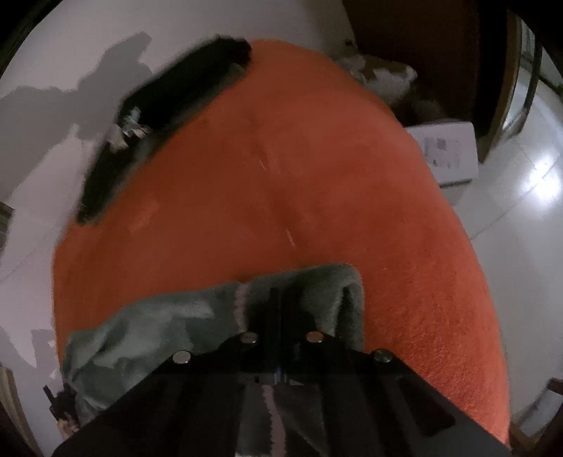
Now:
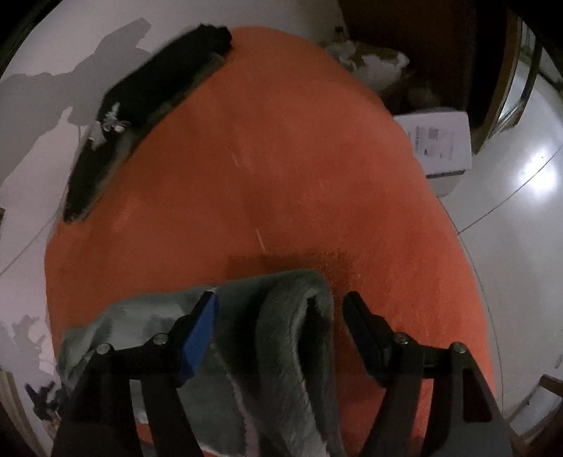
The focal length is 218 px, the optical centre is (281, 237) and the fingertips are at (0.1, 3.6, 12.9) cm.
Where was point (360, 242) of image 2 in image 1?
[381, 239]
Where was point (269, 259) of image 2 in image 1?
[297, 255]
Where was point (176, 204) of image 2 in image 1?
[200, 207]
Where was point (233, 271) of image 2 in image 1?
[261, 268]
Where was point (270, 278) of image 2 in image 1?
[303, 272]
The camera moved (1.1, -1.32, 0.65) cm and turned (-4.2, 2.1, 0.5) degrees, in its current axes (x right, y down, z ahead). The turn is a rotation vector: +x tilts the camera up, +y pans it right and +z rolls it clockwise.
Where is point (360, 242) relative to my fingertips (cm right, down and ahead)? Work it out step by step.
In image 1: (381, 239)
Lens distortion: small
With the camera's turn undone = (381, 239) rotated by (4.2, -2.1, -0.5) degrees = (372, 222)
Disparity in y = 222 - 242 = -20 px
Pixels from centre = 222 - 237 = -15 px
Depth = (focal length * move down - pixels from centre * move ahead) / disparity = (218 * (-1.32) - (-15) * 0.65) / (-20) = (-287.76 - (-9.75)) / (-20) = -278.01 / (-20) = 13.9 cm
Right of the camera ~ 5.3 cm
Down from the camera ~ 0.3 cm
Offset = (right, down, depth) - fingertips = (5.3, 0.3, 13.9) - (0.1, 3.6, 12.9) = (5.2, -3.3, 1.0) cm
If I closed now, would that point be between the fingertips? no
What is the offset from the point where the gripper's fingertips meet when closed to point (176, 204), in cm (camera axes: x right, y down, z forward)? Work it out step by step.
In image 1: (200, 207)
Lens distortion: too large to triangulate
Depth ~ 19.5 cm
Right of the camera ~ -10.3 cm
Down from the camera ~ -3.3 cm
Offset = (right, down, depth) - fingertips = (-10.3, -3.3, 19.5) - (0.1, 3.6, 12.9) = (-10.4, -6.9, 6.6) cm
If I closed now, would that point be between the fingertips? no
